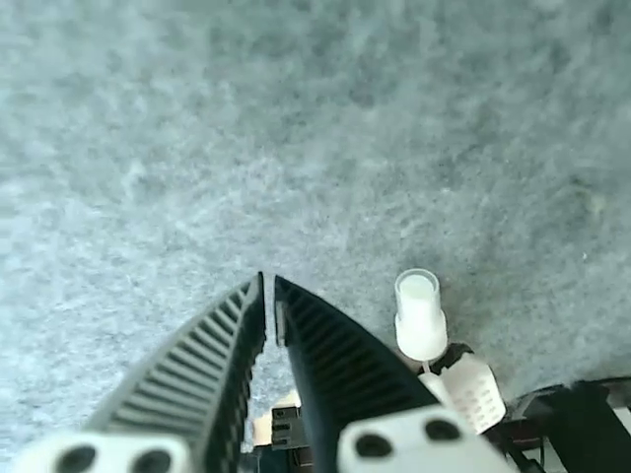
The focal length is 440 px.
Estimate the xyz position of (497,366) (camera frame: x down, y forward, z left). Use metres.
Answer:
(0.068, 0.236, -0.097)

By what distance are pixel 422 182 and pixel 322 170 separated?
1.48 inches

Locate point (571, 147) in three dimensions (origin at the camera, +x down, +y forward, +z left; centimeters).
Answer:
(-3.2, 16.0, -9.2)

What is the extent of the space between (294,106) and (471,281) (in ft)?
0.367

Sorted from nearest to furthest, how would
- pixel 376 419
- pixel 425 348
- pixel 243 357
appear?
pixel 376 419
pixel 243 357
pixel 425 348

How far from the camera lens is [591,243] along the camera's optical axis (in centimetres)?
19.0

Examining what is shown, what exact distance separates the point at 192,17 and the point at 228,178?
0.051 meters

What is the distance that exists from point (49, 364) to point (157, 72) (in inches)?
5.63

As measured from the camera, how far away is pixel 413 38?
133 mm

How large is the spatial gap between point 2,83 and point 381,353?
13.0cm

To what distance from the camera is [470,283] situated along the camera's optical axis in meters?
0.197

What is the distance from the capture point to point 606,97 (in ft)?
0.492

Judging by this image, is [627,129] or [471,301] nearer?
[627,129]

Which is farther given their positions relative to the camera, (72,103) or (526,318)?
(526,318)

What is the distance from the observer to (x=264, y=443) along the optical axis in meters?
0.253

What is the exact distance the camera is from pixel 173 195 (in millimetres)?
155

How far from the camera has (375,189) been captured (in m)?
0.162

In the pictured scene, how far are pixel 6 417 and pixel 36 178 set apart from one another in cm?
14.2

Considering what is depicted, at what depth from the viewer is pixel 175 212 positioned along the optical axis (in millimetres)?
159

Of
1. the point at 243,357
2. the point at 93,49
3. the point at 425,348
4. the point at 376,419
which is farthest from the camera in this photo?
the point at 425,348

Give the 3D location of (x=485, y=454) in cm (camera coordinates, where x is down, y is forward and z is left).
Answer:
(3.5, 7.1, -2.7)

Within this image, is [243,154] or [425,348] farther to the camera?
[425,348]

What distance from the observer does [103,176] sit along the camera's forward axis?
14.8 cm
